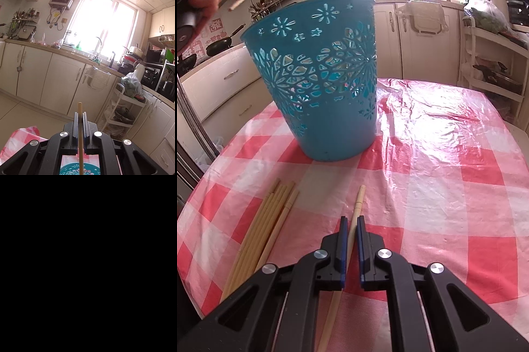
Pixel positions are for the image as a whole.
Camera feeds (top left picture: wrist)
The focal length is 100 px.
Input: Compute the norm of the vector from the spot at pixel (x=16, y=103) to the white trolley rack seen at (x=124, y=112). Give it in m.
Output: about 1.335 metres
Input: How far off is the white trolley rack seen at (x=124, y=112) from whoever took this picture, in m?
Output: about 0.995 metres
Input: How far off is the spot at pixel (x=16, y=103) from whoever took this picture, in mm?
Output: about 981 millimetres
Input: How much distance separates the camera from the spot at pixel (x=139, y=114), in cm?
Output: about 93.9 centimetres
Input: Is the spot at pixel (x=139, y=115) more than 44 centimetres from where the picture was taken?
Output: yes
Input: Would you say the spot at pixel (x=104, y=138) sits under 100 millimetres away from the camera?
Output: yes
